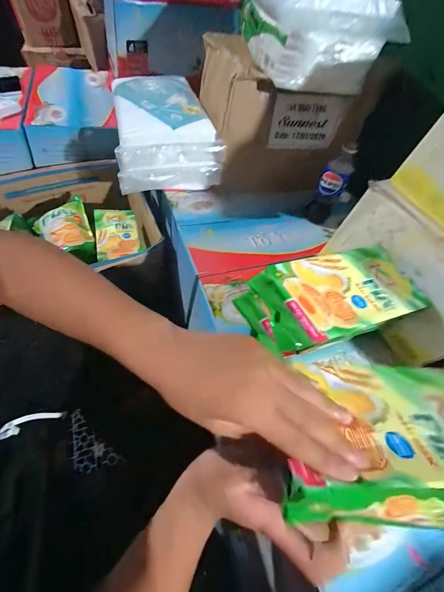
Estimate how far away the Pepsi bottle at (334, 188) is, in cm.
61.4
